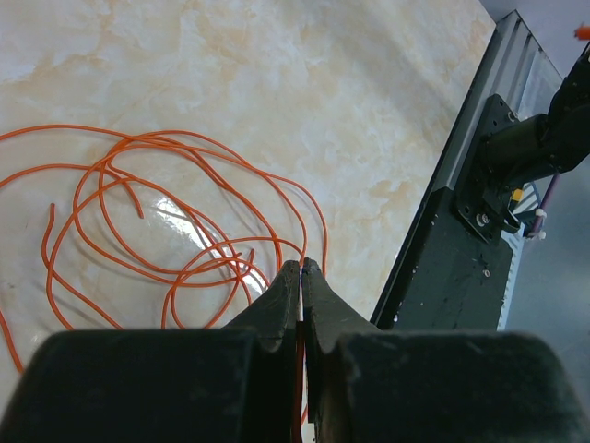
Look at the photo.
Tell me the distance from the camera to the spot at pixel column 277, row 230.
Around 246 mm.
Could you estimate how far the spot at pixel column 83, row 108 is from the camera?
Around 198 mm.
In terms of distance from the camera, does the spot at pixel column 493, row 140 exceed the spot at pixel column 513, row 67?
No.
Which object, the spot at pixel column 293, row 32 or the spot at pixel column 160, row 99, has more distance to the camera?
The spot at pixel column 293, row 32.
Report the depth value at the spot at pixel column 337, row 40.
Around 322 mm.
